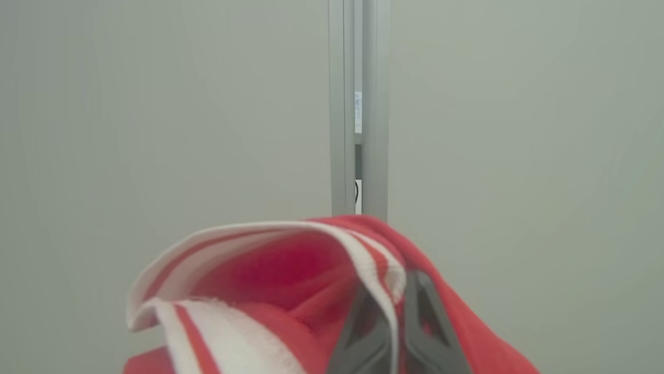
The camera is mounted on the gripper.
In this image, is the spot at pixel 227,4 over 1000 mm away from the camera?
[A] Yes [B] No
[B] No
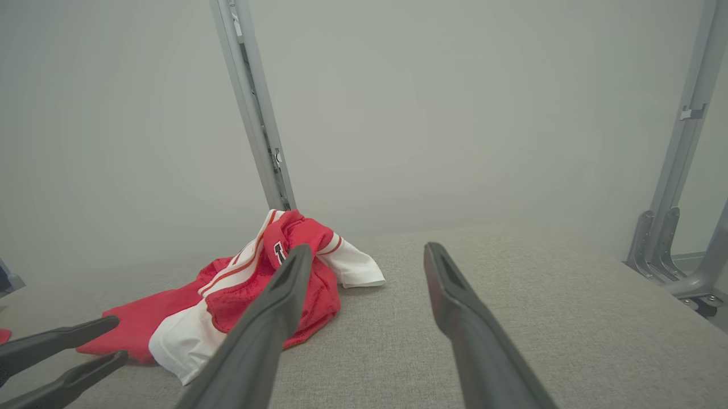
In this image, is the spot at pixel 293,362 over 120 mm away from the camera?
[A] Yes [B] No
[A] Yes
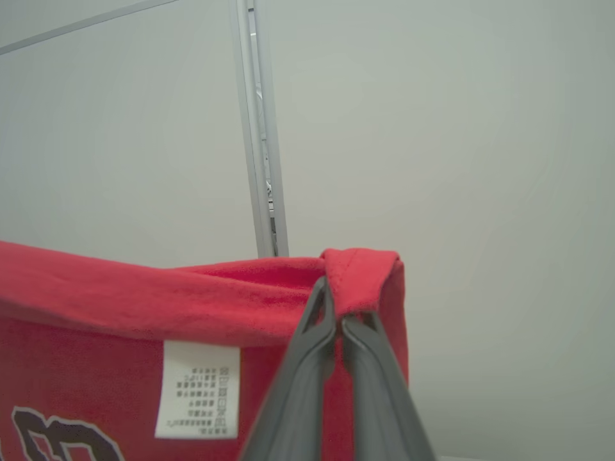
In this image, is the grey post at 260,134 over 1800 mm away from the camera?
[A] No [B] Yes
[A] No
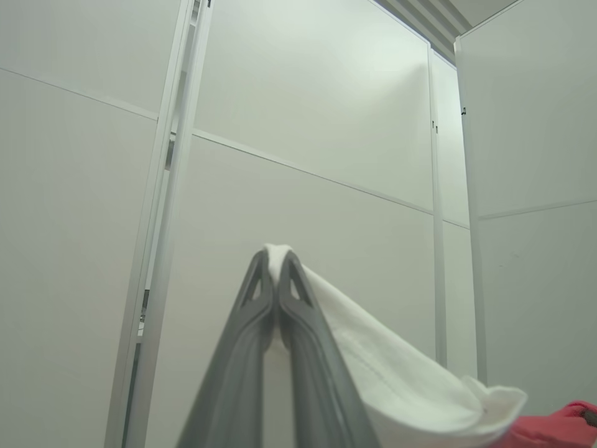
In this image, is the spot at pixel 89,179 over 360 mm away from the camera?
[A] Yes [B] No
[A] Yes
